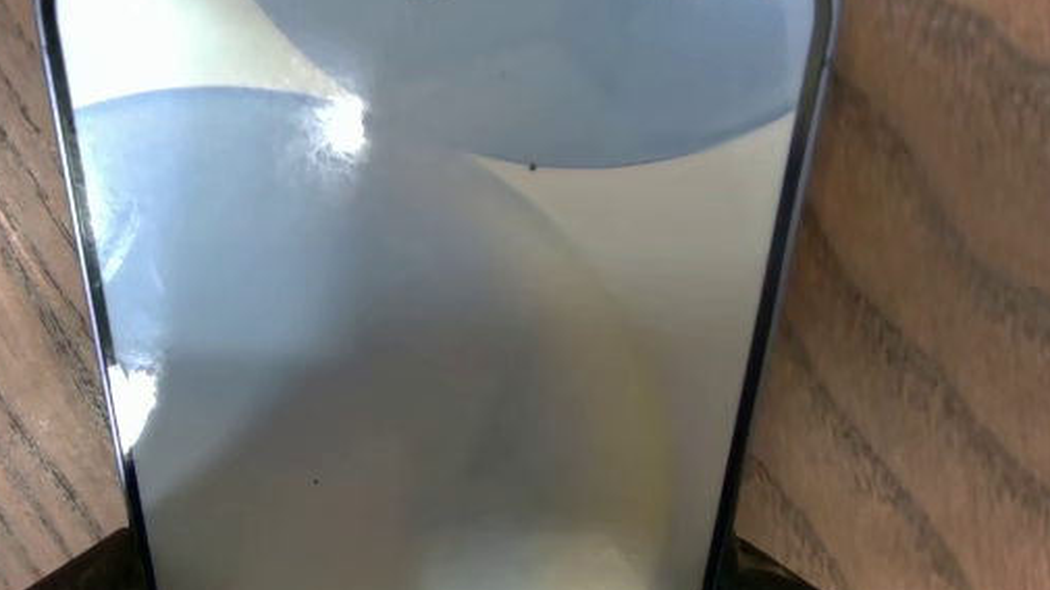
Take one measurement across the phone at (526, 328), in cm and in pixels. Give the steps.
Actual span ≈ 7.3 cm
Edges: (96, 328), (770, 328)
Span in pixels = 770 - 96 = 674 px
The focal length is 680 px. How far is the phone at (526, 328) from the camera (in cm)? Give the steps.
Depth = focal length * actual span / span in pixels = 680 * 7.3 / 674 = 7.4 cm
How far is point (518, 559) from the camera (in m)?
0.083
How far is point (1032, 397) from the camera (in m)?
0.091
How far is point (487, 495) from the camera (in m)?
0.080
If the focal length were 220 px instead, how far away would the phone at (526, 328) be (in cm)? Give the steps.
Depth = focal length * actual span / span in pixels = 220 * 7.3 / 674 = 2.4 cm
